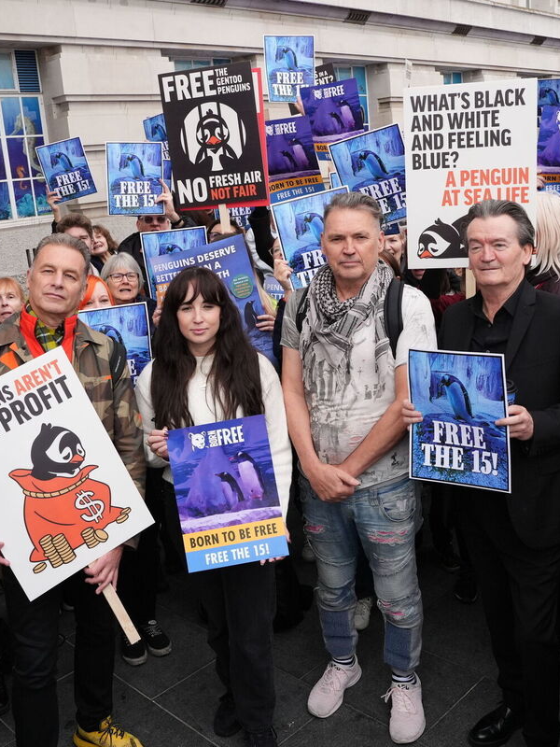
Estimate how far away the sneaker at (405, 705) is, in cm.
256.7
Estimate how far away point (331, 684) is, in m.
2.65
